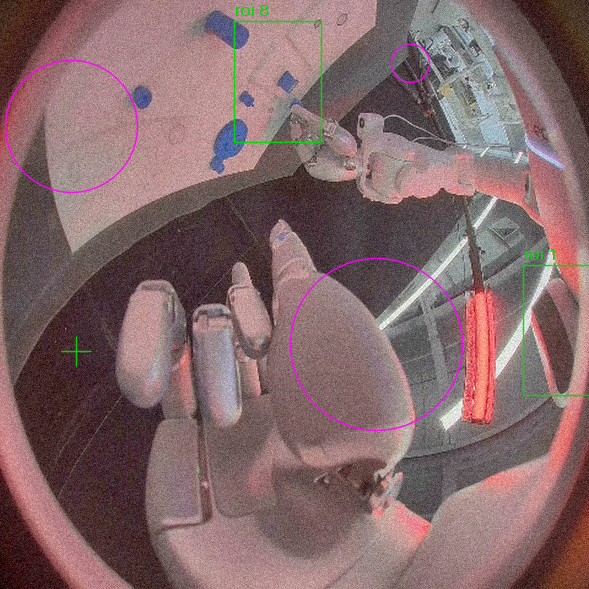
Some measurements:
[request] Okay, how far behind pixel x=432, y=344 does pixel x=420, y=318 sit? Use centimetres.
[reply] Roughly 66.5 cm
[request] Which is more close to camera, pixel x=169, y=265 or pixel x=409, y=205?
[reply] Pixel x=169, y=265
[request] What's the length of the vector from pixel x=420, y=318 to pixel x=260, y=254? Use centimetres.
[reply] Roughly 302.4 cm
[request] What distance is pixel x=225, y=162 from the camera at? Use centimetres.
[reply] Roughly 26.4 cm
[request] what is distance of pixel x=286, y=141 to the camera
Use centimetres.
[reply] Roughly 38.9 cm
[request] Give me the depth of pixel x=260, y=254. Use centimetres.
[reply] Roughly 110.3 cm
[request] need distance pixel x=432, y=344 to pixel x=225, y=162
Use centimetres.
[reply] Roughly 281.1 cm
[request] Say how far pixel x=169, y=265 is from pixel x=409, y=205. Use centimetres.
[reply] Roughly 145.4 cm
